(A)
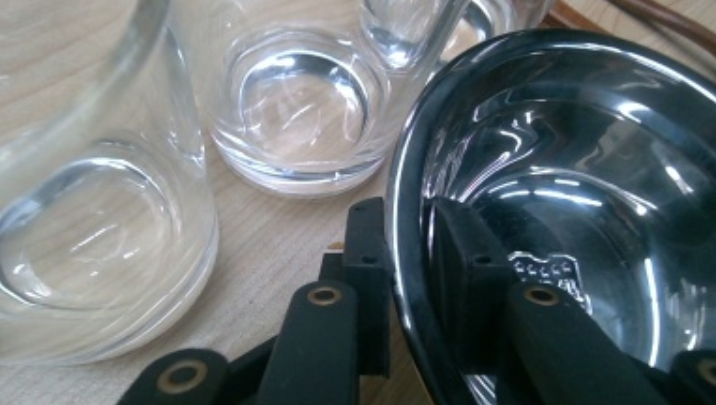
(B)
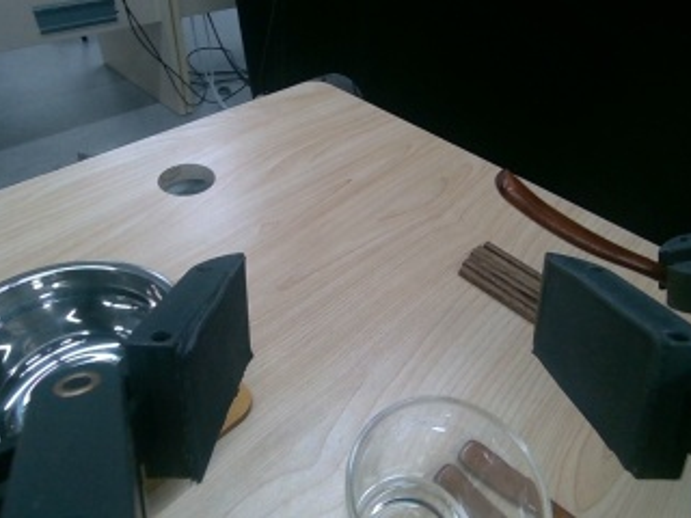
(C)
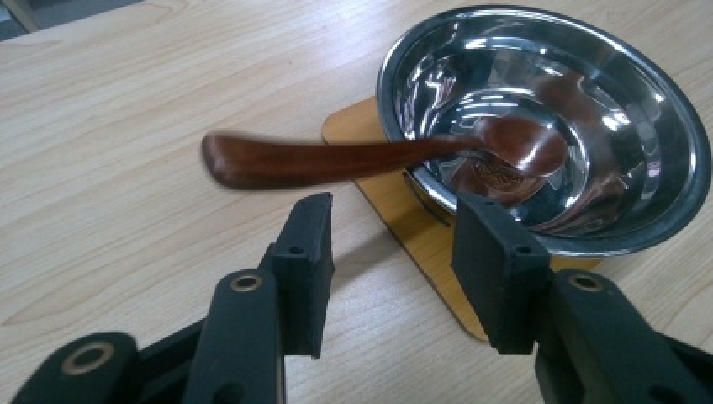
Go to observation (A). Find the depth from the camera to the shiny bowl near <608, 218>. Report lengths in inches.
5 inches.
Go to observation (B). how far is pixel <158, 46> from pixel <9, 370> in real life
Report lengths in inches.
59 inches.
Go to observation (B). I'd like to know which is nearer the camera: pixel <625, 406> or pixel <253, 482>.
Pixel <625, 406>.
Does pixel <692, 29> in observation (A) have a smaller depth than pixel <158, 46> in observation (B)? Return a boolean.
True
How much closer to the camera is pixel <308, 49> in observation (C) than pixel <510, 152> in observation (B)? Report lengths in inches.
39 inches.
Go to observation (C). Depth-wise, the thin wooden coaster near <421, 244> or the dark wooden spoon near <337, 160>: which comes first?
The dark wooden spoon.
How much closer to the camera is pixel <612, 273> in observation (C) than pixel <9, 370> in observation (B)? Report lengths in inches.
3 inches.
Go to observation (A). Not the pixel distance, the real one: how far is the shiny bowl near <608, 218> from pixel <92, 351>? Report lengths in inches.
6 inches.
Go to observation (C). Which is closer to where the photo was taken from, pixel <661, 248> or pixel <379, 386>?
Pixel <379, 386>.
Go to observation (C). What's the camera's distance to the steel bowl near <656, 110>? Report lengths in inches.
6 inches.
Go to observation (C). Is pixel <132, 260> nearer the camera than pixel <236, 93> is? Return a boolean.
True
